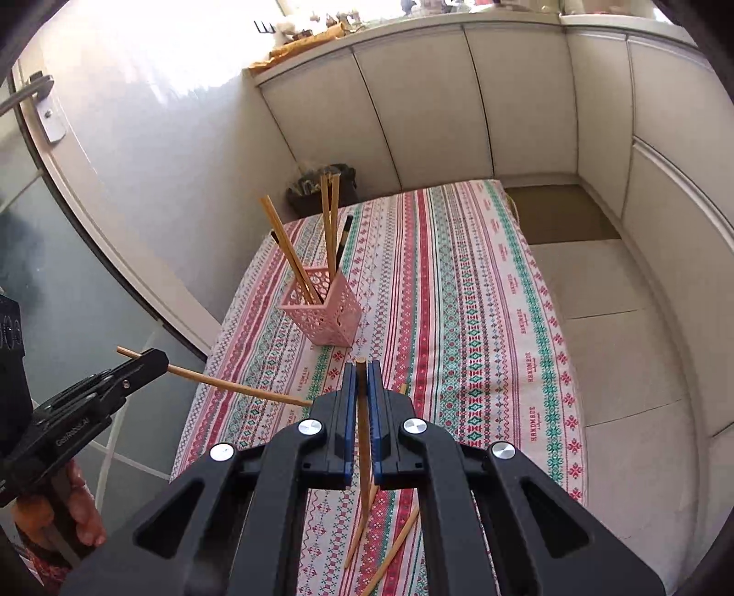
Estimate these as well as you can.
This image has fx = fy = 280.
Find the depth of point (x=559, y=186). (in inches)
Approx. 37.1 in.
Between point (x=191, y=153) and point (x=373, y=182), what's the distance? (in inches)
Approx. 29.5 in.
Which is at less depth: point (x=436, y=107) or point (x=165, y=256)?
Point (x=165, y=256).
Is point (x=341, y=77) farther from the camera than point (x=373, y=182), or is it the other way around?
Point (x=373, y=182).
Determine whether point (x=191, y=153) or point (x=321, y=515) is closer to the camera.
Point (x=321, y=515).
